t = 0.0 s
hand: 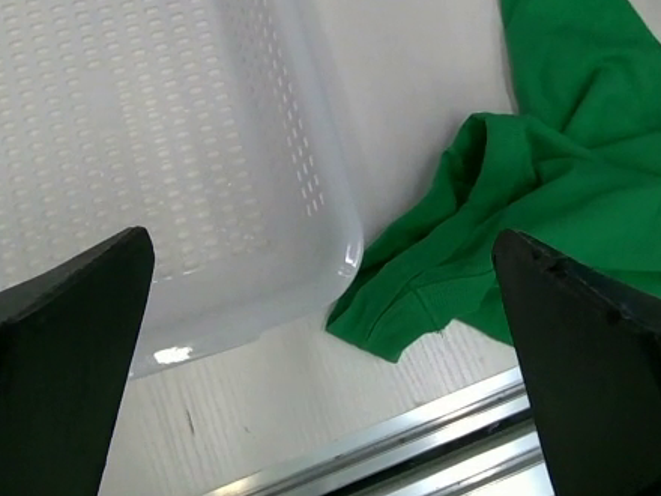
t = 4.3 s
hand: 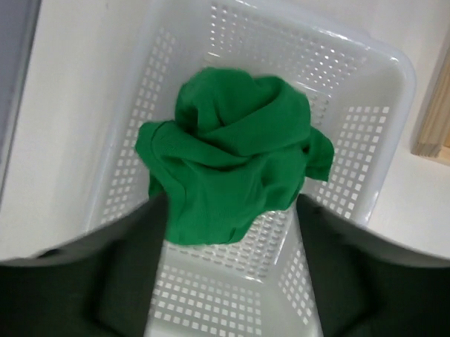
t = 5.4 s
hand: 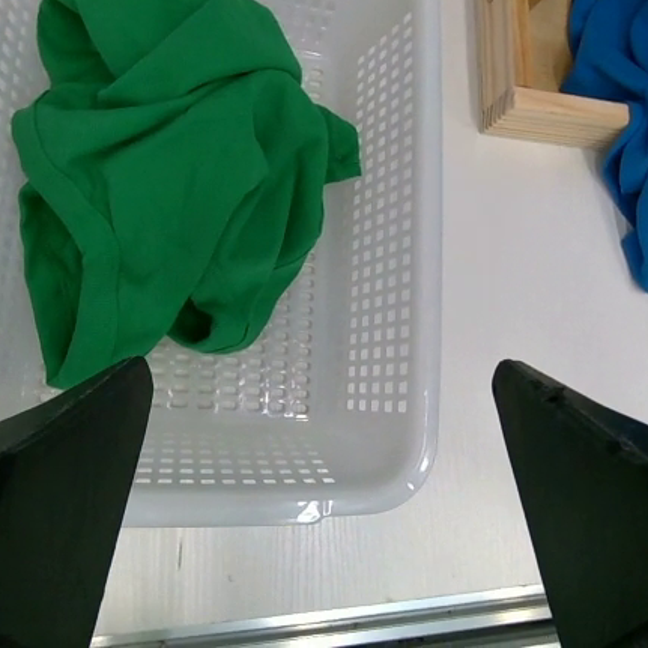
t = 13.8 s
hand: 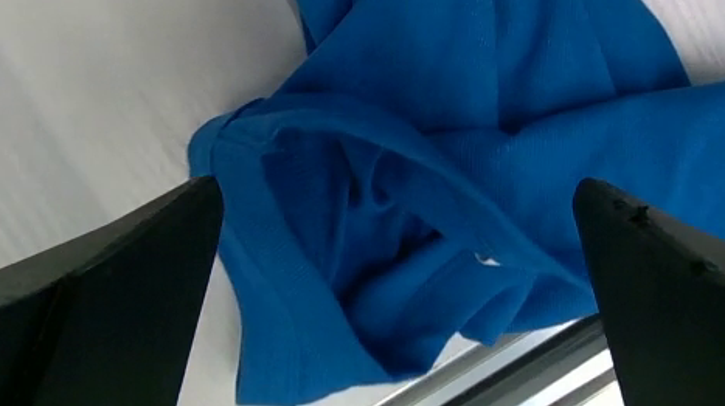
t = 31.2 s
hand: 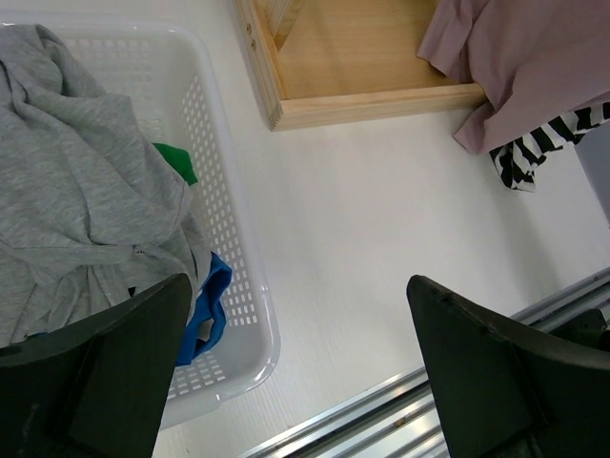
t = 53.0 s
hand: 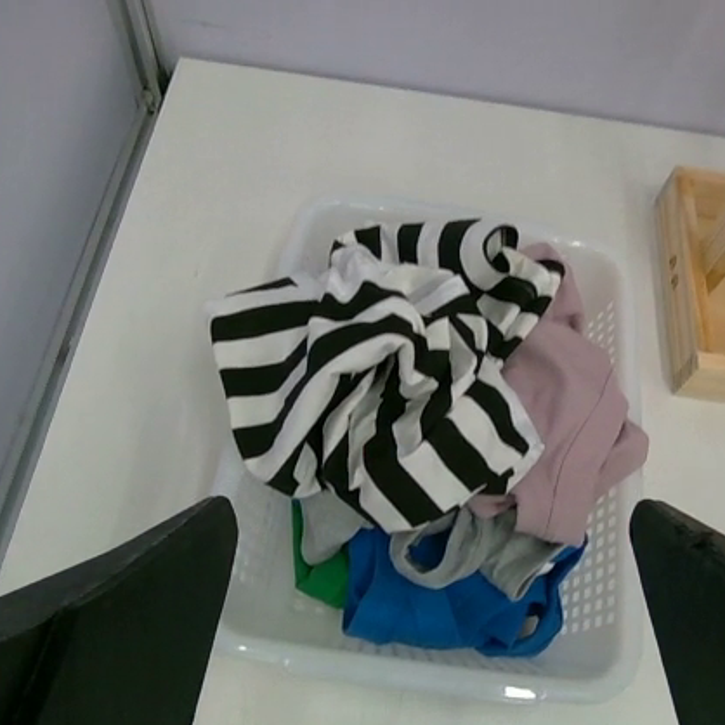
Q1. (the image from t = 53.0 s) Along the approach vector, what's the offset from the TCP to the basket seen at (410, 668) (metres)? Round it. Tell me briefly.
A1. 0.06 meters from the fingertips.

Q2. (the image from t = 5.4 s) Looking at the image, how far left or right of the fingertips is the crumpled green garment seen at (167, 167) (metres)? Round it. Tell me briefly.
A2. 0.09 meters left or so.

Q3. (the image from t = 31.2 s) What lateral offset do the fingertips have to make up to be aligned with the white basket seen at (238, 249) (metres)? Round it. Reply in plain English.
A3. 0.06 meters left to line up with the white basket seen at (238, 249).

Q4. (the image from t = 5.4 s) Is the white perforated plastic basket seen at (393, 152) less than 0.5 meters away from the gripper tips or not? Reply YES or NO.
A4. YES

